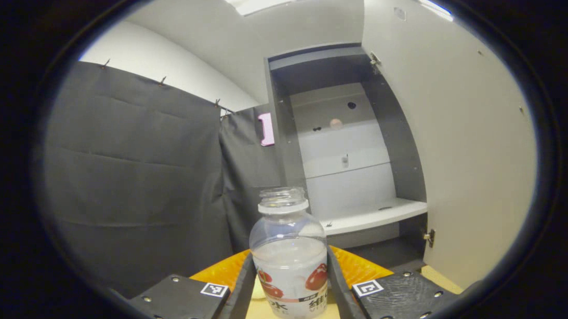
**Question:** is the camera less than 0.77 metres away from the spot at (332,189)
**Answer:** Yes

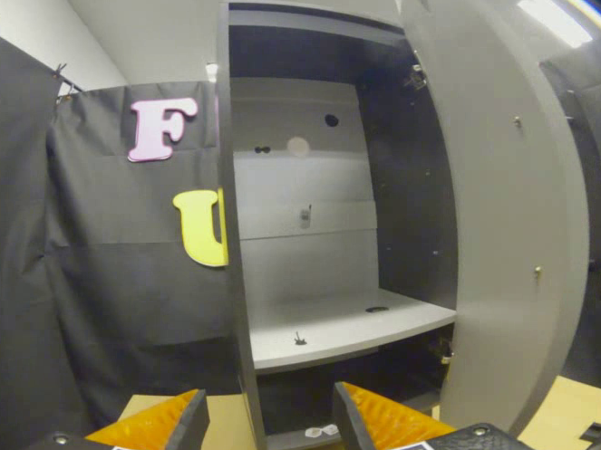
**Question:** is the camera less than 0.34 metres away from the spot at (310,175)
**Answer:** No

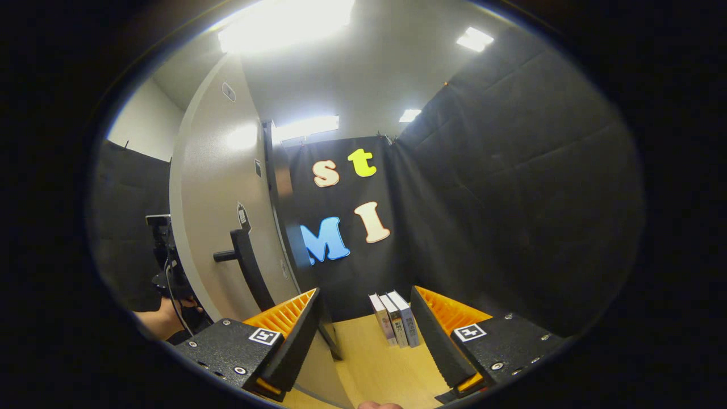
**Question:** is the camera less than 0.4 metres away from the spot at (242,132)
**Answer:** Yes

